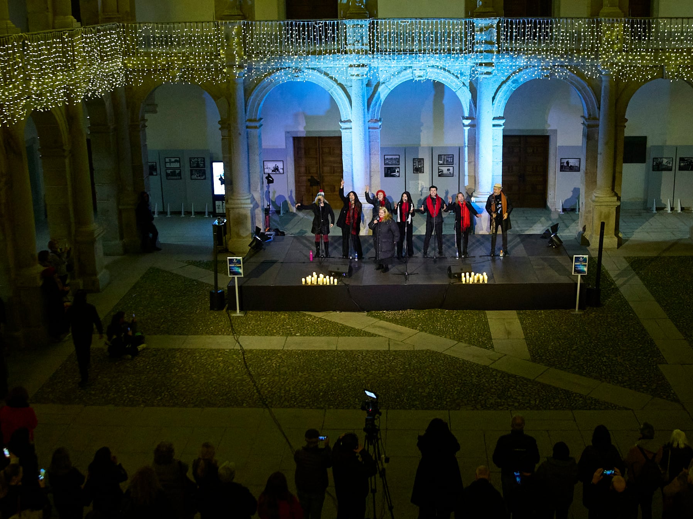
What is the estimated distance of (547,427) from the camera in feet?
41.3

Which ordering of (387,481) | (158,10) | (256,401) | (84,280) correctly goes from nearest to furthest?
(387,481), (256,401), (84,280), (158,10)

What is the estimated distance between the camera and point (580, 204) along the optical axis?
24299 millimetres

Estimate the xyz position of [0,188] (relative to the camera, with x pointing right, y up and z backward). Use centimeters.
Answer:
(-619, 130, -1564)

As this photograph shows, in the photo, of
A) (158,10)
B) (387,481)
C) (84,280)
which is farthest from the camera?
(158,10)

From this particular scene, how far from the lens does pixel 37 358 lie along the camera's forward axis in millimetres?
15824

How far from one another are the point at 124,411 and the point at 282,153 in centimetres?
1325

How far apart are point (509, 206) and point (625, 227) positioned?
336 centimetres

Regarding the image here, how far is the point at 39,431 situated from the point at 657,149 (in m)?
18.8

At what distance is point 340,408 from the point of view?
1341 cm

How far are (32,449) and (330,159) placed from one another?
1637cm

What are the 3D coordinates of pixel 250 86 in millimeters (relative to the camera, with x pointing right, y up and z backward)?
(-2409, 4385, -21403)

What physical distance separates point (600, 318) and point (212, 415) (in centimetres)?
795

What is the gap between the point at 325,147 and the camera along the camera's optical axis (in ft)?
83.8

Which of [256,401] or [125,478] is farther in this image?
[256,401]

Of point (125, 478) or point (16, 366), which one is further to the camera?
point (16, 366)

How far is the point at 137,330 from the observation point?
1579cm

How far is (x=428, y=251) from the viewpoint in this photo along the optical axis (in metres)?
19.7

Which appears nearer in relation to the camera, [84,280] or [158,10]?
[84,280]

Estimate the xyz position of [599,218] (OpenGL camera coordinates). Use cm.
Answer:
(652, 104, -2131)

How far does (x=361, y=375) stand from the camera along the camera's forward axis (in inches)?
572

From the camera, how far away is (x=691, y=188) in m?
24.8

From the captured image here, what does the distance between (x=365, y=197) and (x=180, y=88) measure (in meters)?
7.27
